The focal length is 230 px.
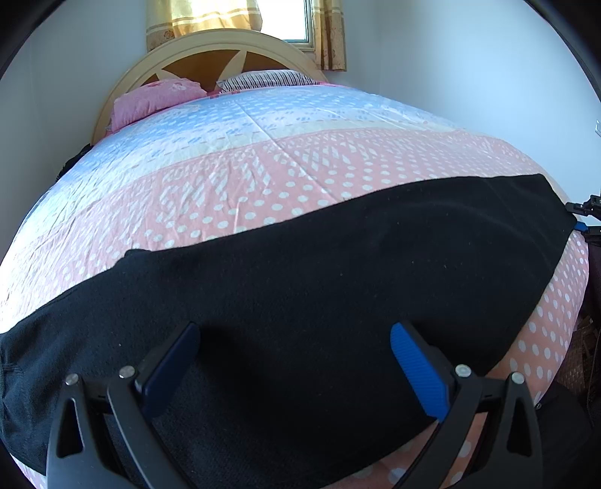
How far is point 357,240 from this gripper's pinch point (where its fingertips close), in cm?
6.2

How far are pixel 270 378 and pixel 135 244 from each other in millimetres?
176

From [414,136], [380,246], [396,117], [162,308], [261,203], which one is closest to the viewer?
[162,308]

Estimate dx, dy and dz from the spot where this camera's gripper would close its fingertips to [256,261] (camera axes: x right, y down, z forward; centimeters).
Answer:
(-2.1, -3.2, 0.1)

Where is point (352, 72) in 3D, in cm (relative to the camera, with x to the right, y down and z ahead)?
(53.3, -166.0, 152.9)

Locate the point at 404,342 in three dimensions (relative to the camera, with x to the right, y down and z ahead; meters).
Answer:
(0.049, 0.038, 0.089)

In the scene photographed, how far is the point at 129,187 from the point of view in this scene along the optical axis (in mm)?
265

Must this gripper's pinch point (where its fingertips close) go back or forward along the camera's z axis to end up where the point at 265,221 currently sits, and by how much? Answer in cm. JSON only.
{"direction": "forward", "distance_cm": 5.6}

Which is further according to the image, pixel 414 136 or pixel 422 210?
pixel 414 136

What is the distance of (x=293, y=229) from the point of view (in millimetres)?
150

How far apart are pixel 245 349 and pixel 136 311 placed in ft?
0.234

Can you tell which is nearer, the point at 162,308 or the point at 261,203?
the point at 162,308

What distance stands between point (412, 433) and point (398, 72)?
233.3cm

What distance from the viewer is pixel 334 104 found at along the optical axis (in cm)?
56.4

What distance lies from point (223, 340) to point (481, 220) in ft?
0.660

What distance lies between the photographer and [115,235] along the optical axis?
0.191 metres

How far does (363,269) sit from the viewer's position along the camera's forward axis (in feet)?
0.418

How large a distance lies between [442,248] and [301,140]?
270 mm

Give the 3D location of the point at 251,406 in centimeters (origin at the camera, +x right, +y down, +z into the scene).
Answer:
(-1.8, 6.4, 8.3)

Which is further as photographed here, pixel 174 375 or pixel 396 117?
pixel 396 117

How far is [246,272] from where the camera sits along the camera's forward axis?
0.126 meters

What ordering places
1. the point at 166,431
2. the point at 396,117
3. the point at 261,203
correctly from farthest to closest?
the point at 396,117
the point at 261,203
the point at 166,431

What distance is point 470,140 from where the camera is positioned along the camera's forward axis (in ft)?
1.258

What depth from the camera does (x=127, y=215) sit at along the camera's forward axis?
215 millimetres

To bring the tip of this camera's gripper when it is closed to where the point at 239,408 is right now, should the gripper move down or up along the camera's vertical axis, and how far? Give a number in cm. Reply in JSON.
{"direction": "down", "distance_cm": 3.0}

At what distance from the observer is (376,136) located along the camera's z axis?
0.330 m

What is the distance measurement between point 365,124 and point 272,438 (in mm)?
492
